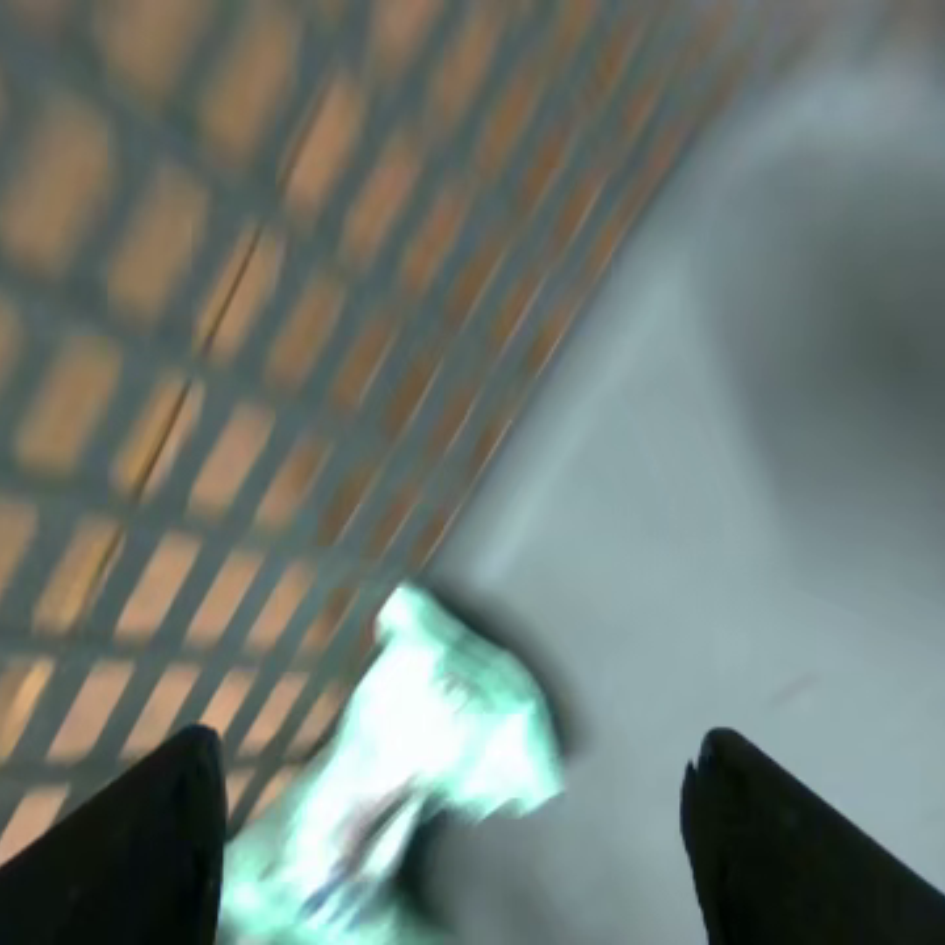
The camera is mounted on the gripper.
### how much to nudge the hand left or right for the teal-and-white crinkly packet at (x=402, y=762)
left: 1.4 cm

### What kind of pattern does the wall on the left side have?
A grid of slotted openings

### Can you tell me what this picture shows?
A blurry close-up from a gripper camera shows a shiny, pale green and white object lying on a grey surface beside a grey grid with openings.

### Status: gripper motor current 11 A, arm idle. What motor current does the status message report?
The reported gripper motor current is 11 A.

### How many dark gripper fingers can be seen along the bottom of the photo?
Two

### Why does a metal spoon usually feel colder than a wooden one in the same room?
Metal conducts heat away from your hand faster than wood does.

